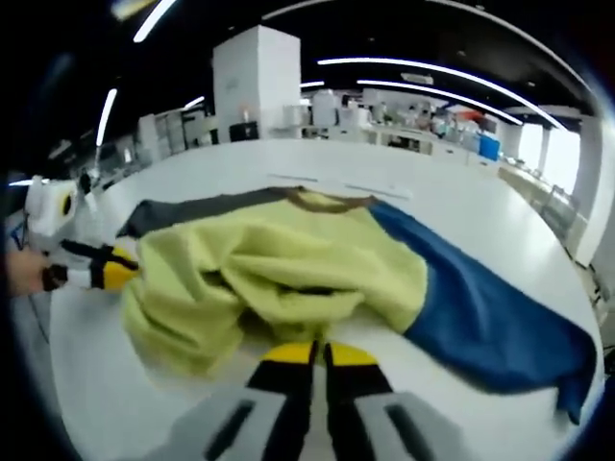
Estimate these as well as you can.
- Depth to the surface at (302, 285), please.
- ~0.12m.
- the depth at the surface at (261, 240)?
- ~0.11m.
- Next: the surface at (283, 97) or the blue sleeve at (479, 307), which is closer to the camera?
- The blue sleeve at (479, 307).
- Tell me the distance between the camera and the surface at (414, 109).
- ~3.92m.
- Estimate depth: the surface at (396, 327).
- ~0.13m.
